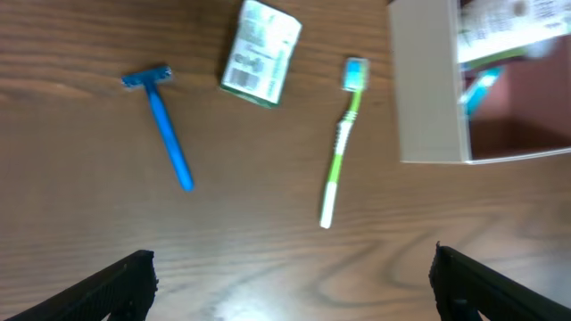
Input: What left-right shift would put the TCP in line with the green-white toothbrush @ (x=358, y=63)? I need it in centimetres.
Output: 7.7 cm to the right
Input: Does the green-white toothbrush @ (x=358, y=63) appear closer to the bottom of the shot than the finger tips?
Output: no
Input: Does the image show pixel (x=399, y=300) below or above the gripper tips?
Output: below
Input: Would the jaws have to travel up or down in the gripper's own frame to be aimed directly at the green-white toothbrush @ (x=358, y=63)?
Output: up
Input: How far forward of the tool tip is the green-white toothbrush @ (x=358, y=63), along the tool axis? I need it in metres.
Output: 0.265 m
